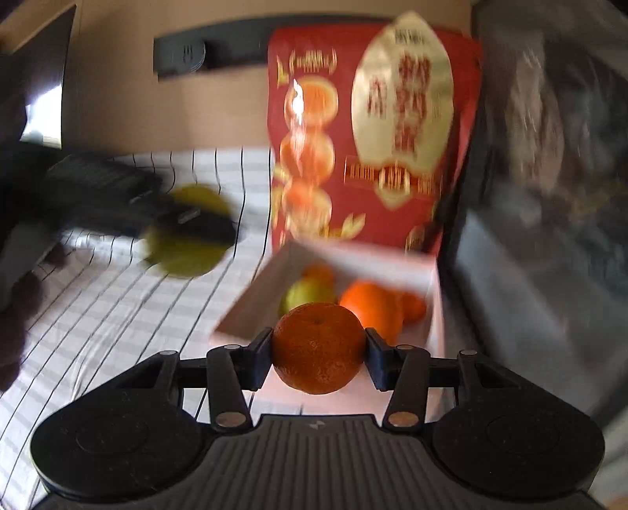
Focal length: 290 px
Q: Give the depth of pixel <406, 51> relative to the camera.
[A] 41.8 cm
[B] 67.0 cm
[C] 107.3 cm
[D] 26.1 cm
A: D
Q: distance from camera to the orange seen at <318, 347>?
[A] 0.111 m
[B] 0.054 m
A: A
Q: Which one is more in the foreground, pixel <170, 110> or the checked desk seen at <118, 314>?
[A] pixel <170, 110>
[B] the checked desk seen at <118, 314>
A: B
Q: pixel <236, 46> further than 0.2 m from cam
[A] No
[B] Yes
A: B
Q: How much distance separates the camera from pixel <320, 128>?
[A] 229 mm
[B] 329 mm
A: B
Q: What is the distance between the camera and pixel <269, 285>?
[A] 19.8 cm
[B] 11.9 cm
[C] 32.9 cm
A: C
